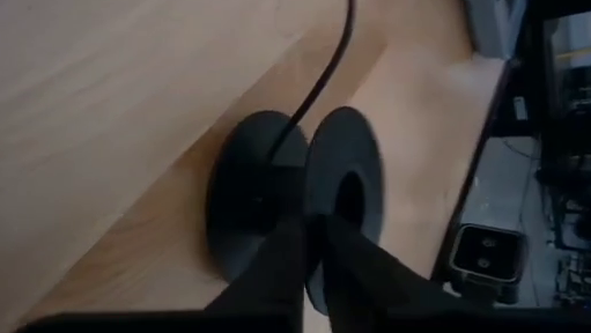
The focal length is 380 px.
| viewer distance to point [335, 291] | 3.3 inches |
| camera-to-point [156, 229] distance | 4.5 inches |
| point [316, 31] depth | 6.8 inches |
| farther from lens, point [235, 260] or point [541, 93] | point [541, 93] |
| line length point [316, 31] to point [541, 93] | 21.4 inches |
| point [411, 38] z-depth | 9.9 inches |
